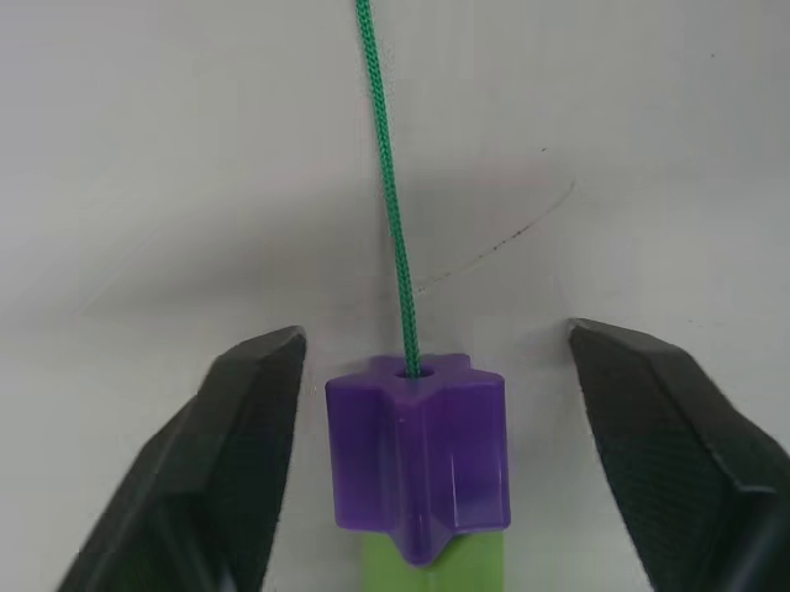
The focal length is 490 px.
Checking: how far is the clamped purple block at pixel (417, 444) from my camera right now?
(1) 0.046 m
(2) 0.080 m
2
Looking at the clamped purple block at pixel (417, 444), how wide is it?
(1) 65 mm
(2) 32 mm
2
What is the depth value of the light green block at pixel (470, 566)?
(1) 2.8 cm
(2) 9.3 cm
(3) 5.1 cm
2
